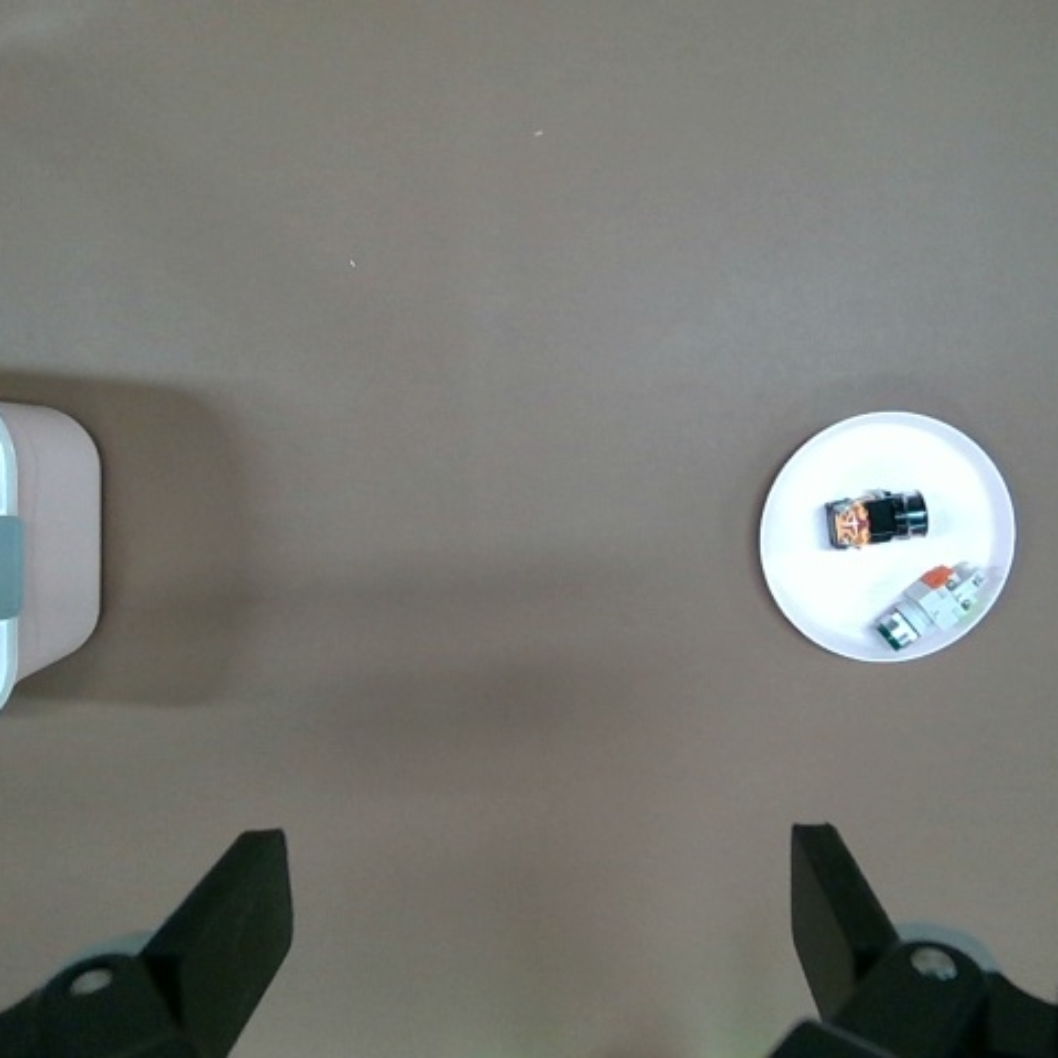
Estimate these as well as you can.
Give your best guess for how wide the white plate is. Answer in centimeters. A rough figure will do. 18
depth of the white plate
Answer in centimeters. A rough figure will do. 64
